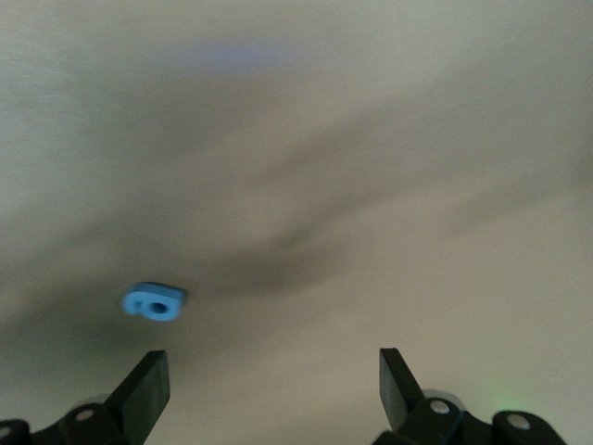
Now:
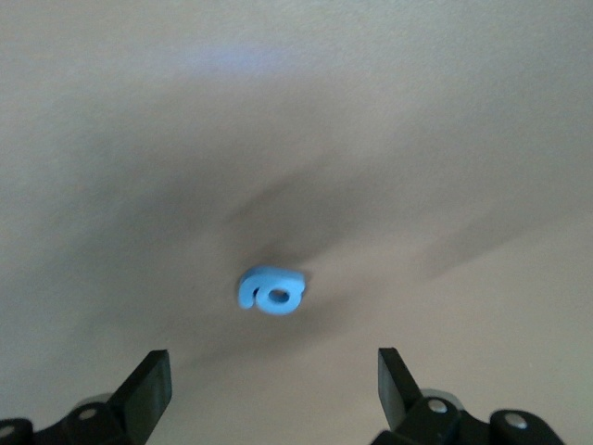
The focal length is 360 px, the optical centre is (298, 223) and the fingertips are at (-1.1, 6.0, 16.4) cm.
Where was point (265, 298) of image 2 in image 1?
[147, 309]
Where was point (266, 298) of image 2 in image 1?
[147, 309]
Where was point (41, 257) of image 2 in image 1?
out of view
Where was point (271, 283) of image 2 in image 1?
[149, 298]
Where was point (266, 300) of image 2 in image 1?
[148, 311]
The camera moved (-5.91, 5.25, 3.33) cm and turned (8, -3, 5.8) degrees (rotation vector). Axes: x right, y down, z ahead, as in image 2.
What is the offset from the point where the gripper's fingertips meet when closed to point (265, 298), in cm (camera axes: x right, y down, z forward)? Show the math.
Same point in image 1: (147, 309)
Lens distortion: small
Without the rotation = (147, 309) rotated by (-8, 3, -5.8) degrees = (174, 377)
Shift in x = 174 - 265 = -91 px
Pixels from centre = 174 - 298 = -124 px
Depth = (focal length * move right - pixels from centre * move ahead) / shift = (360 * (-5.91) - (-124) * 3.33) / (-91) = (-2127.6 - (-412.92)) / (-91) = -1714.68 / (-91) = 18.8 cm
Right of the camera = (x - centre x) * depth / focal length = (265 - 298) * 18.8 / 360 = -1.7 cm
Down from the camera = (y - centre y) * depth / focal length = (298 - 223) * 18.8 / 360 = 3.9 cm
Offset = (right, down, depth) - fingertips = (-1.7, 3.9, 18.8) - (-1.1, 6.0, 16.4) = (-0.6, -2.1, 2.4) cm
Between the fingers? no
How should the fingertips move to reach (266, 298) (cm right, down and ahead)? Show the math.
Same point in image 1: (147, 309)
Lens distortion: small
Without the rotation = (147, 309) rotated by (-8, 3, -5.8) degrees = (174, 377)
Shift in x = 174 - 266 = -92 px
Pixels from centre = 174 - 298 = -124 px
Depth = (focal length * move right - pixels from centre * move ahead) / shift = (360 * (-5.91) - (-124) * 3.33) / (-92) = (-2127.6 - (-412.92)) / (-92) = -1714.68 / (-92) = 18.6 cm
Right of the camera = (x - centre x) * depth / focal length = (266 - 298) * 18.6 / 360 = -1.7 cm
Down from the camera = (y - centre y) * depth / focal length = (298 - 223) * 18.6 / 360 = 3.9 cm
Offset = (right, down, depth) - fingertips = (-1.7, 3.9, 18.6) - (-1.1, 6.0, 16.4) = (-0.6, -2.1, 2.2) cm
Between the fingers? no
